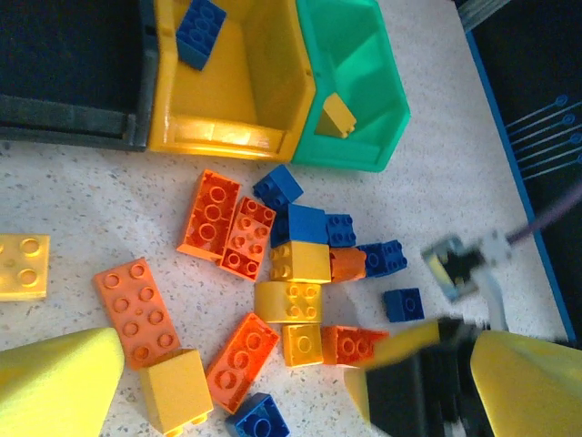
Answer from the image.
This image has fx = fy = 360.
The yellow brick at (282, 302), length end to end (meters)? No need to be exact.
0.06 m
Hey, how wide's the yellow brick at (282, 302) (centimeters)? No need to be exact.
3 cm
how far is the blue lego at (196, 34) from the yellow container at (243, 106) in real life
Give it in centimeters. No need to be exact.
7 cm
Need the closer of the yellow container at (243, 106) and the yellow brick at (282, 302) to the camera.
the yellow brick
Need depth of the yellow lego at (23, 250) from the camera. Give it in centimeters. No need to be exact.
18 cm
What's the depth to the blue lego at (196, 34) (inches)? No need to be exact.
12 in
